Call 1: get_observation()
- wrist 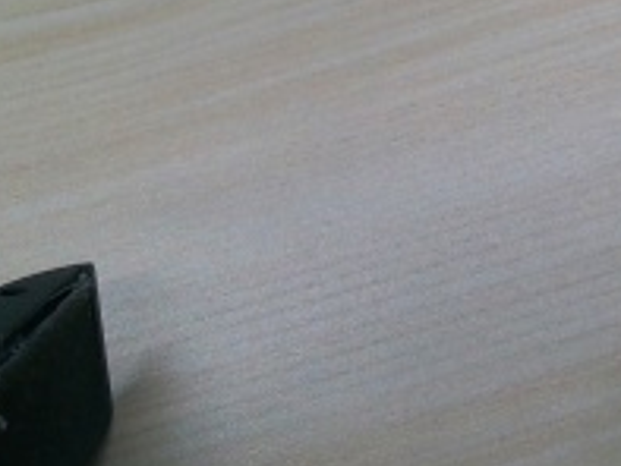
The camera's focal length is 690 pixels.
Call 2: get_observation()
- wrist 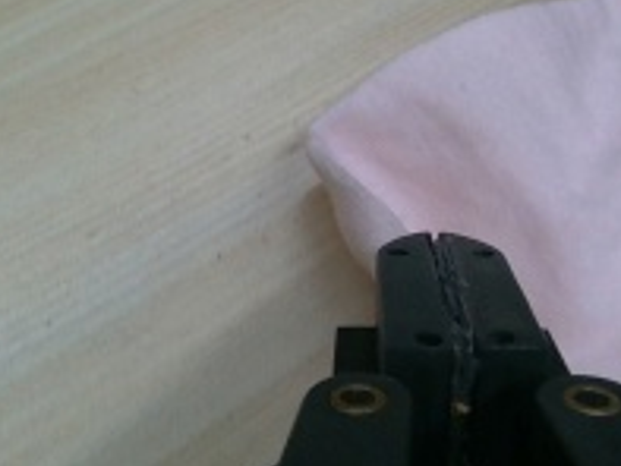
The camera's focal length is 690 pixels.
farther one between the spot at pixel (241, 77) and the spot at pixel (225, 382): The spot at pixel (241, 77)
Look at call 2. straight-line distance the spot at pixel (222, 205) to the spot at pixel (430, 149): 5 cm
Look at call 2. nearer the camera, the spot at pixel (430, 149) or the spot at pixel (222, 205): The spot at pixel (430, 149)
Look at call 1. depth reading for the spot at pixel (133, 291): 11 cm
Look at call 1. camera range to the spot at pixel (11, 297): 8 cm
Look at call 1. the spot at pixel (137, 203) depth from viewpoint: 12 cm
